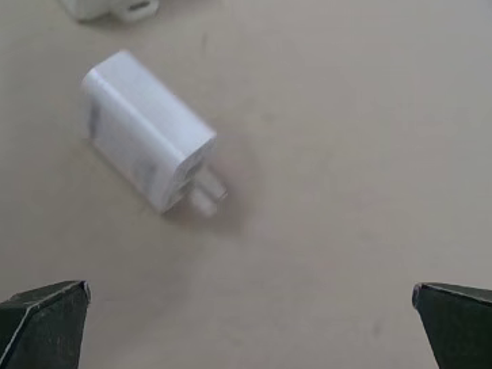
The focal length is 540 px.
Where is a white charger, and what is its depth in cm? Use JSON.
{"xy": [145, 132], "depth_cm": 18.7}
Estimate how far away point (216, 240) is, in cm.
20.6
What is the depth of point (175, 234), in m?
0.202
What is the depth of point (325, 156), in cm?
24.0
